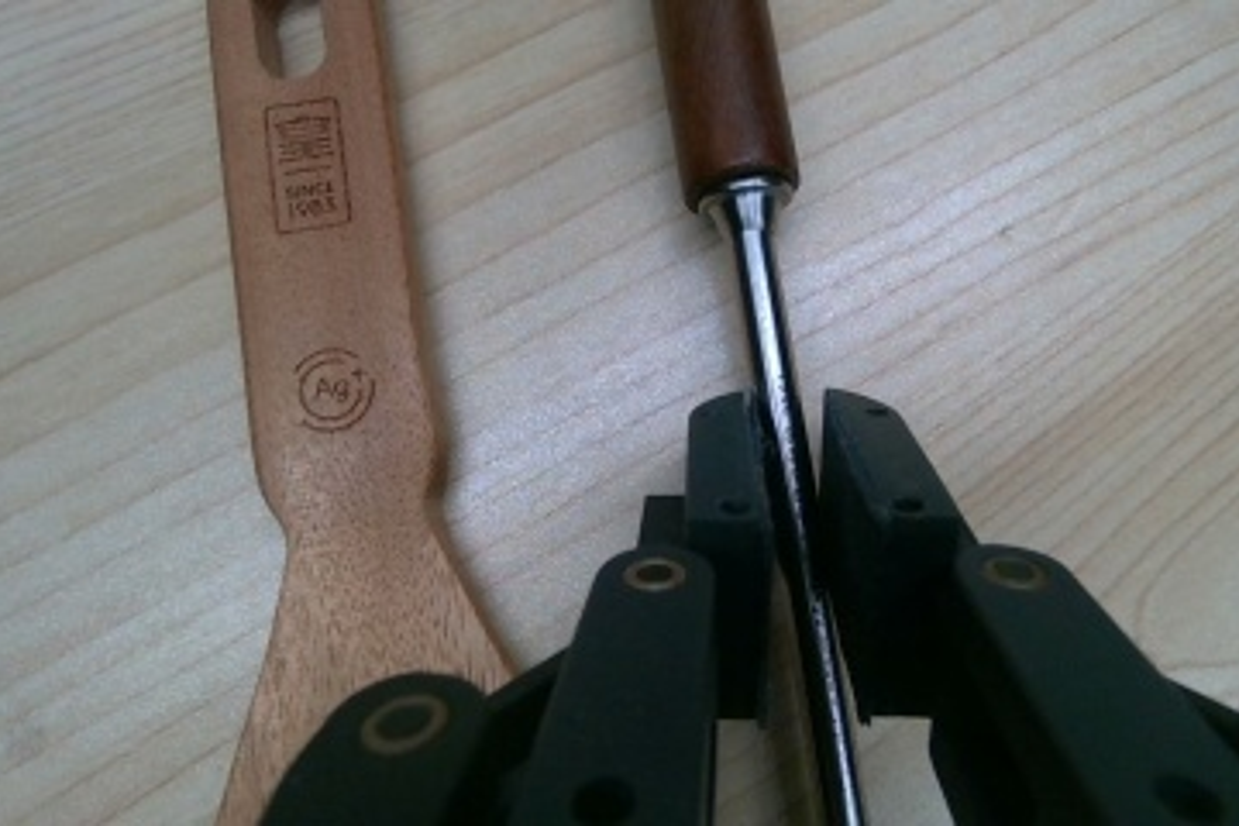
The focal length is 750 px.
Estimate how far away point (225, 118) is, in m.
0.109
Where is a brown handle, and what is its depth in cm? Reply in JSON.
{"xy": [748, 146], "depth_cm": 9.0}
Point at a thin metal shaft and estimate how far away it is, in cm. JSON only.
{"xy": [741, 208], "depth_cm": 9.2}
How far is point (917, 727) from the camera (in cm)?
10.6
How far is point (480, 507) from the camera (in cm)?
11.1
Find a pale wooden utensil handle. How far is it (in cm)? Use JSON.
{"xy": [376, 617], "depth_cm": 10.1}
